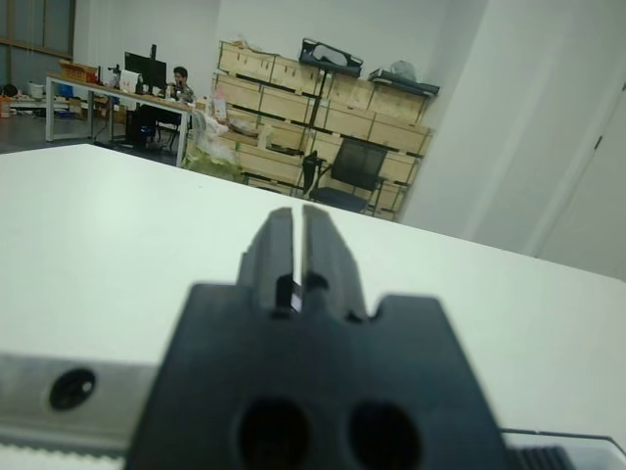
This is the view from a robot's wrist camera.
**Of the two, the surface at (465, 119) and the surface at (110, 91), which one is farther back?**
The surface at (110, 91)

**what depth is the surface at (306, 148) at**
~2.95 m

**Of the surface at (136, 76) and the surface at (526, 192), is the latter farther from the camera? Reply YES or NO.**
NO

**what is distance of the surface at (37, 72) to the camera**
~3.72 m

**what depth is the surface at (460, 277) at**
~0.47 m

